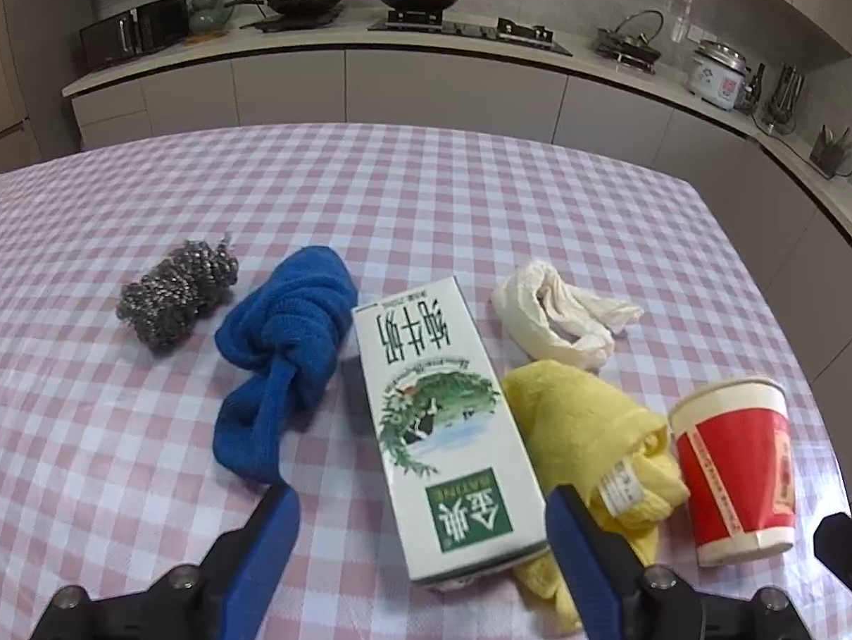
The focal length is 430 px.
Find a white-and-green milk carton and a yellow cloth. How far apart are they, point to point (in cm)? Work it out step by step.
White-and-green milk carton: pixel (445, 434), depth ≈ 16.0 cm
Yellow cloth: pixel (584, 434), depth ≈ 15.1 cm
Difference in the image plane ≈ 5.2 cm
Depth difference = 16.0 − 15.1 = 0.9 cm
Straight-line distance = √(difference in the image plane² + depth difference²) = √(5.2² + 0.9²) = 5.3 cm
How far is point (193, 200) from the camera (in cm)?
32.2
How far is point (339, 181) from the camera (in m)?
0.343
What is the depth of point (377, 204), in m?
0.322
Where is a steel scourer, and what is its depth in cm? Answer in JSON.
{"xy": [176, 297], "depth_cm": 21.1}
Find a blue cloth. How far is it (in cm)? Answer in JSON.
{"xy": [283, 358], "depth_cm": 18.1}
